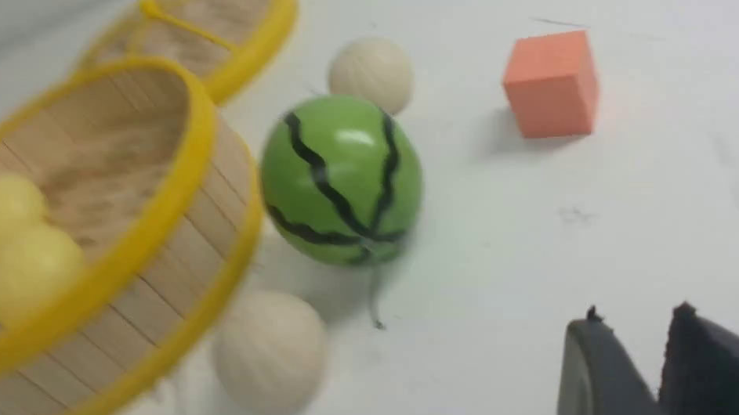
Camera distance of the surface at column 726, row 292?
About 25.1 cm.
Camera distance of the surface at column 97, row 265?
About 31.9 cm.
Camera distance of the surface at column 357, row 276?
About 33.7 cm.
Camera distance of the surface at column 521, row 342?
About 27.3 cm.
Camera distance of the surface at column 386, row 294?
About 32.1 cm.
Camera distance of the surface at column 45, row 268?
About 36.4 cm.
